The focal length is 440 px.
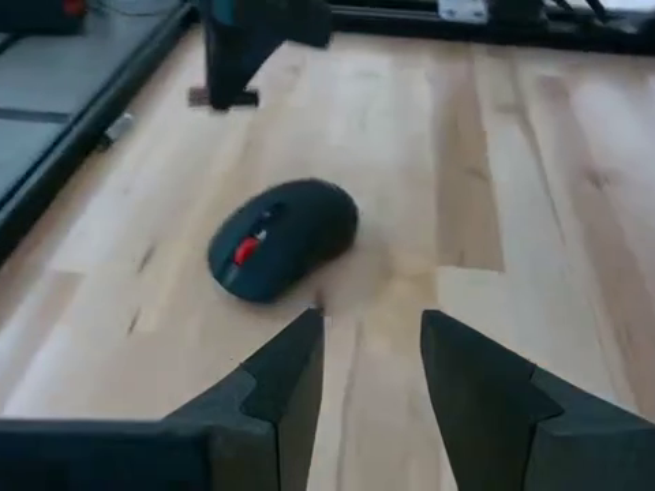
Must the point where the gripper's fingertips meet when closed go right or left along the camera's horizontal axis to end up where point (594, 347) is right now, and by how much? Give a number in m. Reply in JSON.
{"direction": "right", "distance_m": 0.139}

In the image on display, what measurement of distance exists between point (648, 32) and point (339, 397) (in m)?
0.506

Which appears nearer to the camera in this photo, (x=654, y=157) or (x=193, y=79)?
(x=654, y=157)

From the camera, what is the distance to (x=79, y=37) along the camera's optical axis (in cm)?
215.1

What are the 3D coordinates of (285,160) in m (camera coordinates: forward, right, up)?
(0.354, -0.033, 0.068)

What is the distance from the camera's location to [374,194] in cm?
32.7

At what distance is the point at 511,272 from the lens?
0.918 ft

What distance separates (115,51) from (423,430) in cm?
234.1

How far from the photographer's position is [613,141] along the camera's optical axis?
37.2 centimetres

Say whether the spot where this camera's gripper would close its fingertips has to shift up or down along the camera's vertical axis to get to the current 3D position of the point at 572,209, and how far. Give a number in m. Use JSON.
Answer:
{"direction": "up", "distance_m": 0.046}

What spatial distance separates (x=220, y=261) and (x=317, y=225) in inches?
2.39

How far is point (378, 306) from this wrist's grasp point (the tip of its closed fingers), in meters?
0.156

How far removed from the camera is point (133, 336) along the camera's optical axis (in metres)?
0.251

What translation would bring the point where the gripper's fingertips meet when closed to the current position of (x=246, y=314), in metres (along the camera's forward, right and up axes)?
(0.151, -0.059, -0.020)

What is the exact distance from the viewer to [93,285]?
0.274 m

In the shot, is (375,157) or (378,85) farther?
(378,85)

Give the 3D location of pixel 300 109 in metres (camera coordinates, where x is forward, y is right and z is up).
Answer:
(0.401, -0.024, 0.123)

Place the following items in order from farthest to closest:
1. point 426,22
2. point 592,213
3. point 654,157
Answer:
point 426,22
point 654,157
point 592,213

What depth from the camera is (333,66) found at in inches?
17.84

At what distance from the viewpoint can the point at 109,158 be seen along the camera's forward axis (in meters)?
0.355

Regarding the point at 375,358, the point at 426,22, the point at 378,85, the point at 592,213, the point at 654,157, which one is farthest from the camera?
the point at 426,22

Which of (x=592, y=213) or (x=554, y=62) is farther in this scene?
(x=554, y=62)

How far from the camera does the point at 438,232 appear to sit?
0.302 metres

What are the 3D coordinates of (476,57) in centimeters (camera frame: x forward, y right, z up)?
(46.7, 15.9, 20.0)

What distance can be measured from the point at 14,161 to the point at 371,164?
5.438 feet

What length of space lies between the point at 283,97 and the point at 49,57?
7.027 feet

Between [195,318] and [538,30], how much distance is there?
0.467 metres
